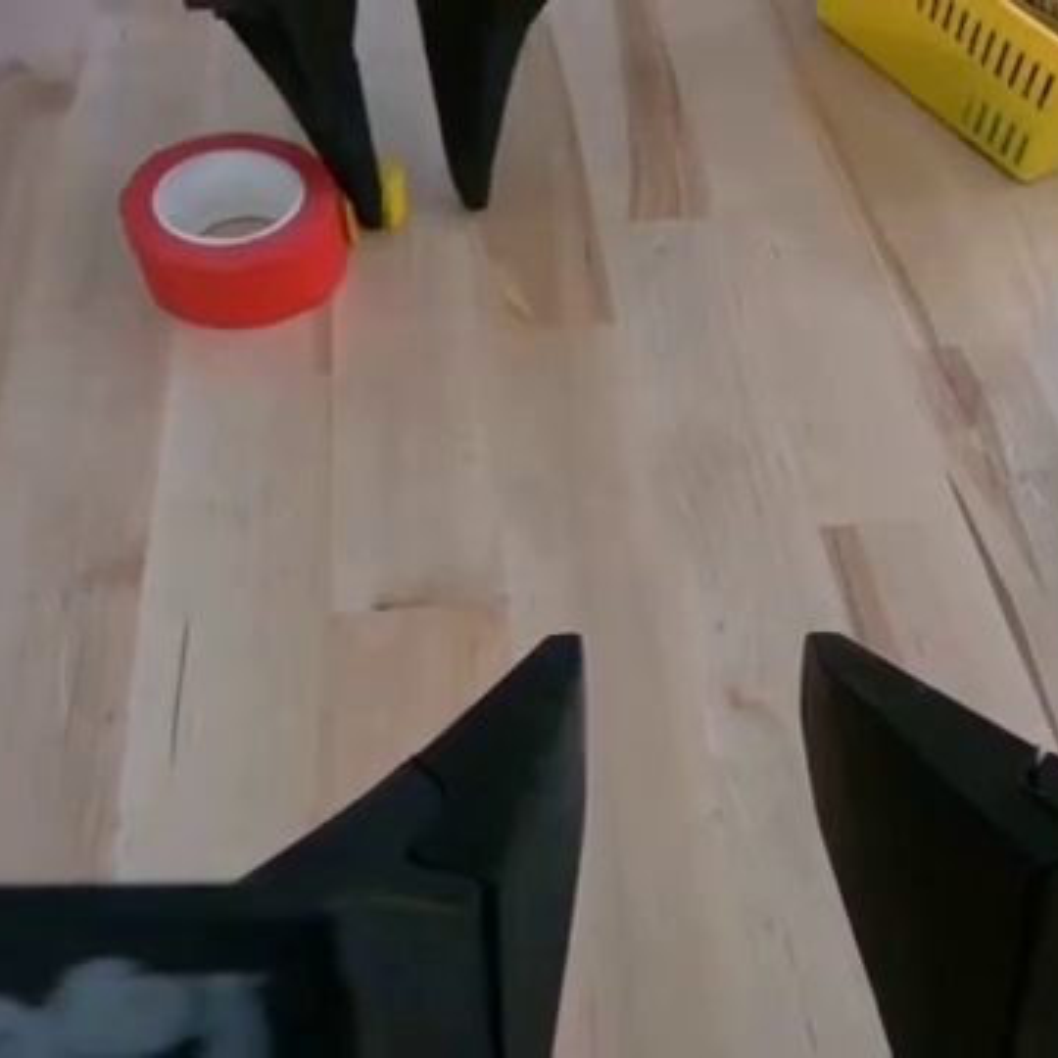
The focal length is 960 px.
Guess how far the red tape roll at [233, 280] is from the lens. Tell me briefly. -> 27.3 centimetres.
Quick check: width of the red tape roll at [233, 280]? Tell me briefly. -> 6.0 centimetres
